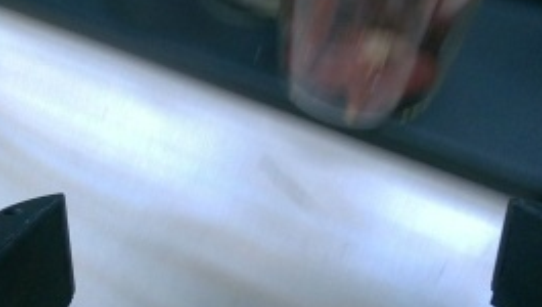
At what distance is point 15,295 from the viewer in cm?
6.5

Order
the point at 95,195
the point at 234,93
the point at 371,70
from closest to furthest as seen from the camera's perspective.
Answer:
the point at 371,70, the point at 95,195, the point at 234,93

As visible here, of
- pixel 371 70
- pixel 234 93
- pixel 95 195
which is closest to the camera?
pixel 371 70

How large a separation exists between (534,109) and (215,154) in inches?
4.78

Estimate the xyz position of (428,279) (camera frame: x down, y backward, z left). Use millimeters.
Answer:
(43, -153, -53)

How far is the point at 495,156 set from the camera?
0.16 meters

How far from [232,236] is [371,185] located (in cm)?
5.7

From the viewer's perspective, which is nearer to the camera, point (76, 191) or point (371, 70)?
point (371, 70)

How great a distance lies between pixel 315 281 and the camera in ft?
0.50

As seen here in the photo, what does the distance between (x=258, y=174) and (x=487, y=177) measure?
83 millimetres

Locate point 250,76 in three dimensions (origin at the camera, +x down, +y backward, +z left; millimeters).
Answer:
(-31, -183, 9)

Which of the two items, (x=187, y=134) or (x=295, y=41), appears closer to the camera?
(x=295, y=41)

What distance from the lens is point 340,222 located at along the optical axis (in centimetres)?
16.5

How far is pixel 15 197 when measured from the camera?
0.17m

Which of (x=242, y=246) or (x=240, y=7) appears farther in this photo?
(x=240, y=7)

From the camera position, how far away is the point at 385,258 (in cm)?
15.7

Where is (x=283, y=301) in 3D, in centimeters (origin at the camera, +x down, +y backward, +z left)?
(5.0, -14.9, -0.4)

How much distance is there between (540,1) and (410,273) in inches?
5.28

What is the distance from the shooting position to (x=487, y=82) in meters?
0.18

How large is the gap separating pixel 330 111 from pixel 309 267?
0.06 meters

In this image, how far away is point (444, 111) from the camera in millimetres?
171

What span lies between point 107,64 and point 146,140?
0.170 ft

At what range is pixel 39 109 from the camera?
19.6 centimetres
